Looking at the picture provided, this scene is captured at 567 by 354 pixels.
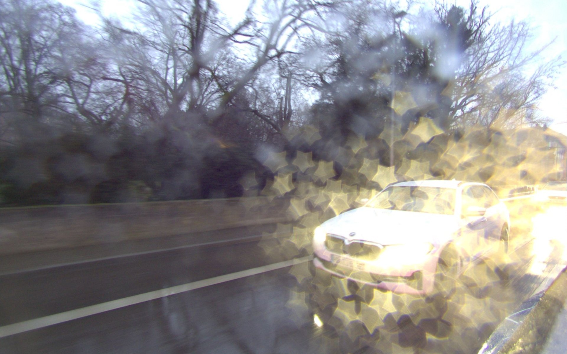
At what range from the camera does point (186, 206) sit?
6.88m

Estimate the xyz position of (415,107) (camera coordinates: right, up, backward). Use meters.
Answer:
(7.52, 3.53, -16.19)

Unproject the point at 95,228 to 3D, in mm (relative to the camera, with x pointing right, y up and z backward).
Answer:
(-3554, -1020, -5657)

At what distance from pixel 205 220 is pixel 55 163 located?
3.45m

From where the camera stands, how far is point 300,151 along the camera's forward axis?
12.6m

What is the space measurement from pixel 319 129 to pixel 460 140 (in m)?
16.3

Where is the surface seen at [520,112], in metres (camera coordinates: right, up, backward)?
(24.08, 5.90, -29.28)

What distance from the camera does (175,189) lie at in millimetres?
9136

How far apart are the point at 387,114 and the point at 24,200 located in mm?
15848

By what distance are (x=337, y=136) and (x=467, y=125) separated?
749 inches

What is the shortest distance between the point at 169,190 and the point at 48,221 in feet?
12.7

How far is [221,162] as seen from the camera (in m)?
9.00

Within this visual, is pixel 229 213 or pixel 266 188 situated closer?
pixel 229 213

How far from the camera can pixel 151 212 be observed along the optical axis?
6337mm

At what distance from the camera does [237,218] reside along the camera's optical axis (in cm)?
780

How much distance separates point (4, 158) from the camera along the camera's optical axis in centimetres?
612

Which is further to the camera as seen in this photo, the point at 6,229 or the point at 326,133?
the point at 326,133

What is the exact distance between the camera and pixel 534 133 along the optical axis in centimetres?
4513

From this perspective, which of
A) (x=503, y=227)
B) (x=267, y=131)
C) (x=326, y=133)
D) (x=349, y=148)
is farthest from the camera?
(x=267, y=131)

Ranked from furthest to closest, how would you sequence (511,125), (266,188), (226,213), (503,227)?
1. (511,125)
2. (266,188)
3. (226,213)
4. (503,227)

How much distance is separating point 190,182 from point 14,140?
4111 mm

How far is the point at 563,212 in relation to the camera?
1439cm

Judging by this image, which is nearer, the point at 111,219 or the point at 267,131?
the point at 111,219
